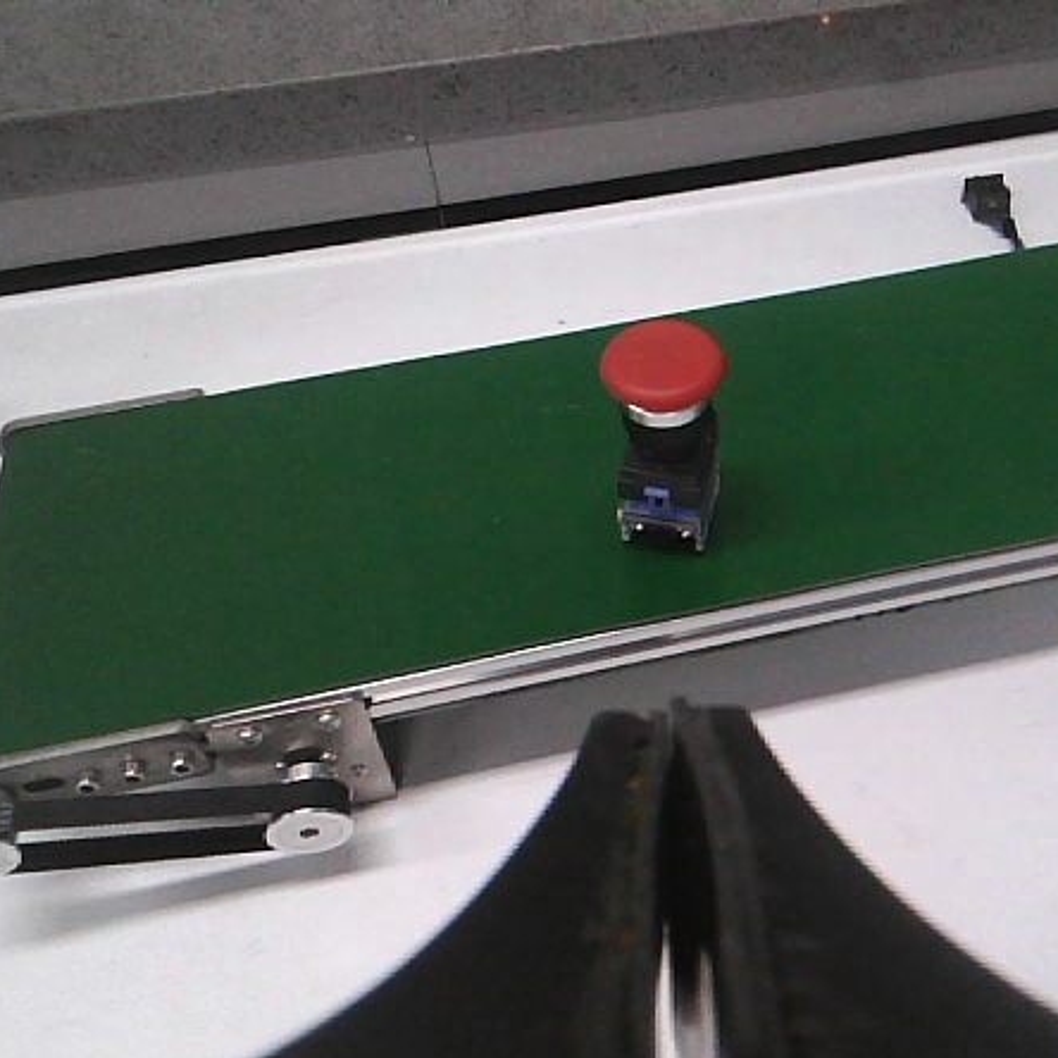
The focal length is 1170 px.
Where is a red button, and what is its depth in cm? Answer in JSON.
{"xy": [666, 363], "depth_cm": 34.6}
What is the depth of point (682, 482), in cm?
36.7
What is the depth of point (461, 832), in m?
0.415
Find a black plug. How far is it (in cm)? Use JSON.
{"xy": [987, 196], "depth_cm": 62.1}
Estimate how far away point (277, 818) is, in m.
0.372
